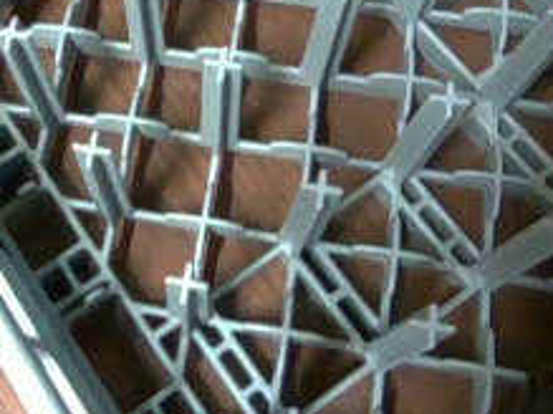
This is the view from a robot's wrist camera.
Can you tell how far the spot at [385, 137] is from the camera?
36.9 cm
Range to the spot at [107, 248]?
33.7 cm
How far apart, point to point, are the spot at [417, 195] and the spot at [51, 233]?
15.3 cm
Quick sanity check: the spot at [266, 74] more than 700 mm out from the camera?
no
